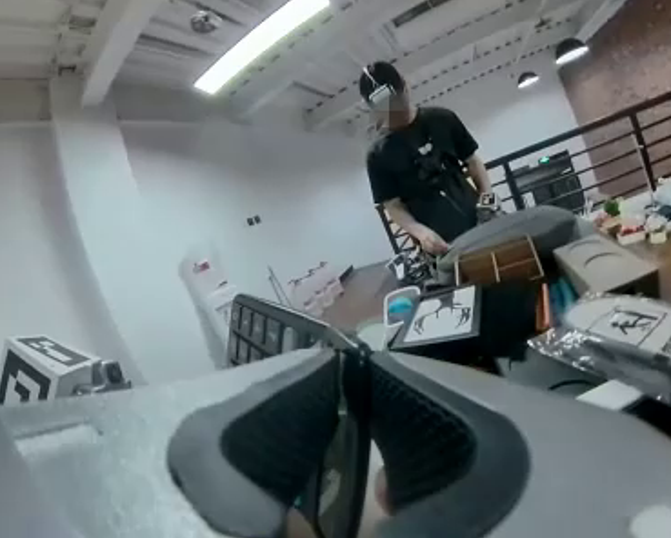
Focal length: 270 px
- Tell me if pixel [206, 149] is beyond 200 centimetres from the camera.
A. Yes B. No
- A.
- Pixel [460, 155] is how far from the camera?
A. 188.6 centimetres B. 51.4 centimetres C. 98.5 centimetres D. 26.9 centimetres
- C.
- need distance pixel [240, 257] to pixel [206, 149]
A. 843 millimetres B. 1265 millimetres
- B.
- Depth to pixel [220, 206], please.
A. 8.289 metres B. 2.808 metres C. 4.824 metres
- B.
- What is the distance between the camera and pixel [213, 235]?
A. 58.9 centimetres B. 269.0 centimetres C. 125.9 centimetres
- B.
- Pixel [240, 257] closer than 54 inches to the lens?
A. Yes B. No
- B.
